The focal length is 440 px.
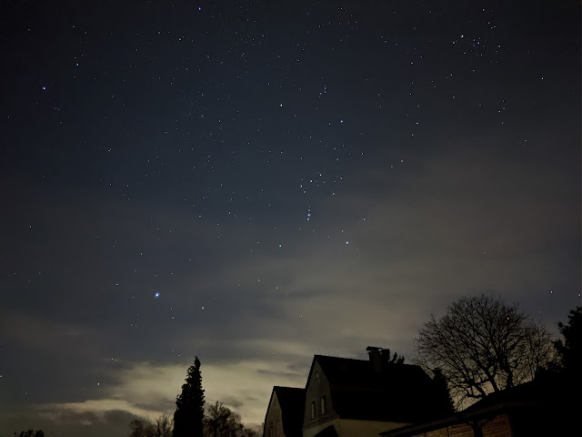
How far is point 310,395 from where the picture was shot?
129 ft

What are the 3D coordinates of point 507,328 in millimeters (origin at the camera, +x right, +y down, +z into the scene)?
(16927, 8552, 34531)

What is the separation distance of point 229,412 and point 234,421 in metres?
1.99

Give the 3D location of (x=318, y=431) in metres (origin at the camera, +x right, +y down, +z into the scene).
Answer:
(2.25, 17.29, 35.88)

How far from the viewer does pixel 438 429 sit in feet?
70.2

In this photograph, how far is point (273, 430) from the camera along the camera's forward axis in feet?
146

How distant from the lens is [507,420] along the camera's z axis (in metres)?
17.3

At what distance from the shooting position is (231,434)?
76.4 meters

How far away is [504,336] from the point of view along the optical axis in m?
34.6

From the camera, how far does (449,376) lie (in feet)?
118

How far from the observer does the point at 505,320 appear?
1368 inches

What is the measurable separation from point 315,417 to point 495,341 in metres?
15.9

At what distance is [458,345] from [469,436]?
17.8 metres

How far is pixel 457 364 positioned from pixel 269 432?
20877mm

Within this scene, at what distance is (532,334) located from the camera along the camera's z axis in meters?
34.2

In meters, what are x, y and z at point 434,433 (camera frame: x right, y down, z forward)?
(7.06, 10.60, 21.80)
